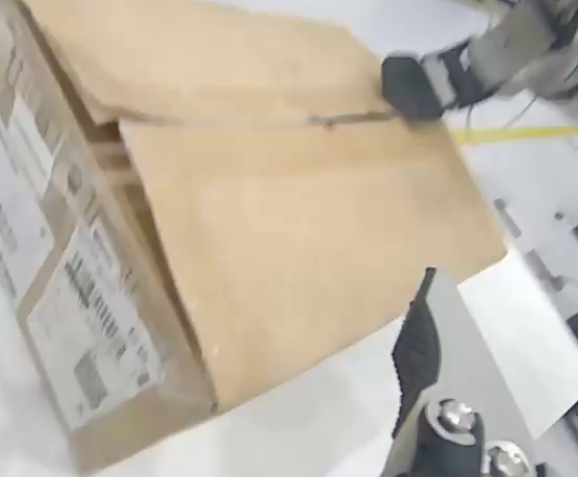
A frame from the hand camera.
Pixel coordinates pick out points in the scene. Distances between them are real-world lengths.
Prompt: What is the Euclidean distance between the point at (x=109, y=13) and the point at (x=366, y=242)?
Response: Straight line: 19.3 centimeters.

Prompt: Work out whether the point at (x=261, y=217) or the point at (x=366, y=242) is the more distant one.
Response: The point at (x=366, y=242) is deeper.

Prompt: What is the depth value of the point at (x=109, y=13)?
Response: The depth is 26.5 centimeters.

